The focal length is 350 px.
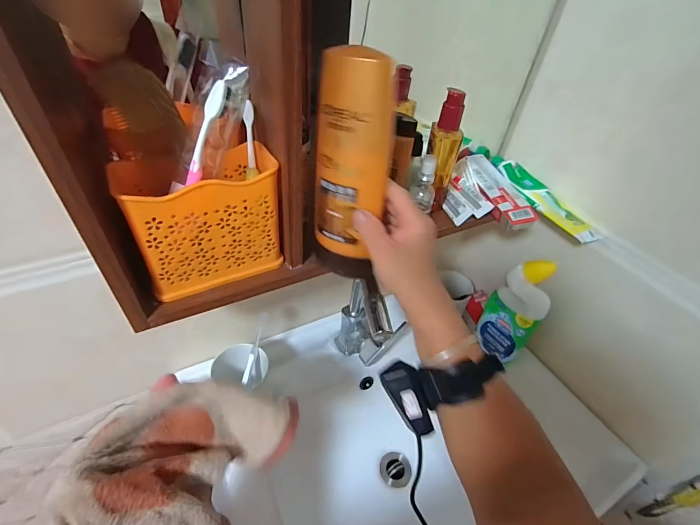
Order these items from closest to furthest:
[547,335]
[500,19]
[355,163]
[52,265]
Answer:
1. [355,163]
2. [52,265]
3. [500,19]
4. [547,335]

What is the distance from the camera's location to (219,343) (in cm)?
58.8

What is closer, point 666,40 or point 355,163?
point 355,163

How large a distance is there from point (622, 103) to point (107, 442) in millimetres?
622

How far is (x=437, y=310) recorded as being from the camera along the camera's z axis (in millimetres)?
325

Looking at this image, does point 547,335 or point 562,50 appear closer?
point 562,50

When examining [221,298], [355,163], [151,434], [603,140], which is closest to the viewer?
[151,434]

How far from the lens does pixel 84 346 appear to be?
481 mm

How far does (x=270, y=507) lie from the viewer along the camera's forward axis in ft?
1.53

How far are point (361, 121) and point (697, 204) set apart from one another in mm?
389

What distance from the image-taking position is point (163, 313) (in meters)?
0.34

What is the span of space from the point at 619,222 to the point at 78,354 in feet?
2.45

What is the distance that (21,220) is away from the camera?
374mm

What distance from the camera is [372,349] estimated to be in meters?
0.59

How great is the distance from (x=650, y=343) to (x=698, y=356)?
0.05m

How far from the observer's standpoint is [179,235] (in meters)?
0.30

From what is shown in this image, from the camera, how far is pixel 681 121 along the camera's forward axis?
0.39m

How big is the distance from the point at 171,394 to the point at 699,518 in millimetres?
871

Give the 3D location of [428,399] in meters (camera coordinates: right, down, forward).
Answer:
(0.073, 0.127, 0.326)

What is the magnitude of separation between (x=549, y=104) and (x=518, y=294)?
28.5cm

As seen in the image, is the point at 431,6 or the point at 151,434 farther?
the point at 431,6

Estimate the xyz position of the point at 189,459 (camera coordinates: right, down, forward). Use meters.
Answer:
(-0.120, 0.148, 0.264)

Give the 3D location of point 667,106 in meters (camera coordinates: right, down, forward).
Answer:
(0.360, -0.176, 0.398)
